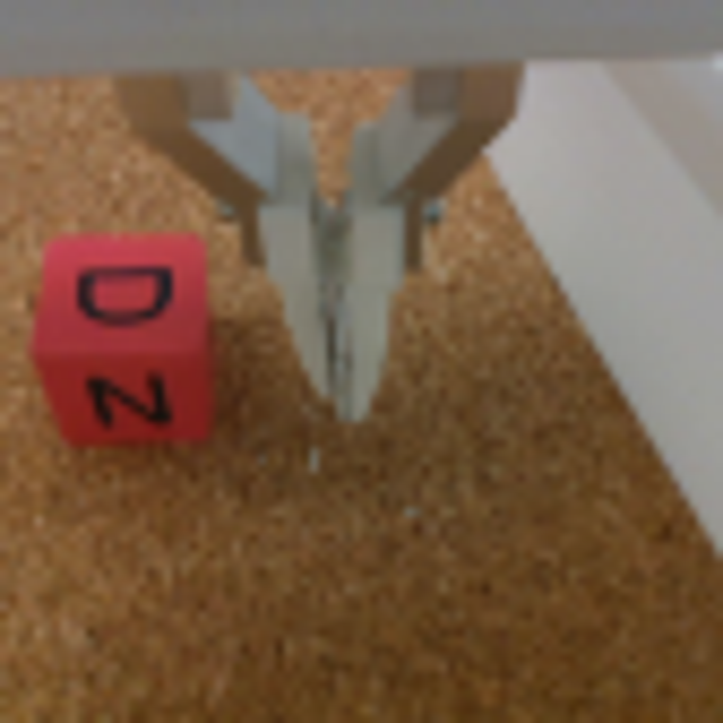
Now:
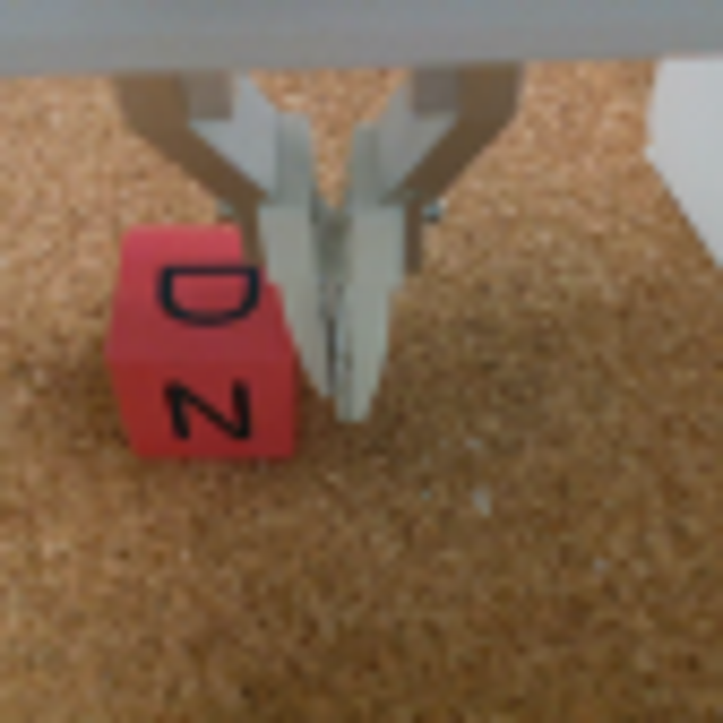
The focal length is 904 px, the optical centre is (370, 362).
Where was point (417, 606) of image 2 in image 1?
[252, 553]
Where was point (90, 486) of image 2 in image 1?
out of view
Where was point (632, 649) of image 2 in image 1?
[437, 579]
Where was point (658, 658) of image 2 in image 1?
[459, 585]
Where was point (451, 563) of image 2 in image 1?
[284, 515]
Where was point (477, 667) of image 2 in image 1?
[302, 601]
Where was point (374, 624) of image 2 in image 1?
[212, 570]
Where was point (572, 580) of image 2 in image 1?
[390, 524]
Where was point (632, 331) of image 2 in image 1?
[458, 306]
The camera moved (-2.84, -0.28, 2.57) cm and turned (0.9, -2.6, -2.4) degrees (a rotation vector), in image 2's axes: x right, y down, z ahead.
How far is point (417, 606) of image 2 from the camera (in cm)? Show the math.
Same point in image 1: (252, 553)
Lens distortion: small
With the camera's turn undone = (252, 553) rotated by (-0.9, 2.6, 2.4) degrees = (285, 563)
Disparity in x = 285 - 417 = -132 px
Pixels from centre = 285 - 370 = -85 px
Depth = (focal length · move right - pixels from centre · move ahead) / disparity = (904 · (-2.84) - (-85) · 2.57) / (-132) = (-2567.36 - (-218.45)) / (-132) = -2348.91 / (-132) = 17.8 cm
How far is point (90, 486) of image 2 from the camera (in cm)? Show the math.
Same point in image 1: out of view, so can't triangulate
Depth ≈ 19.0 cm
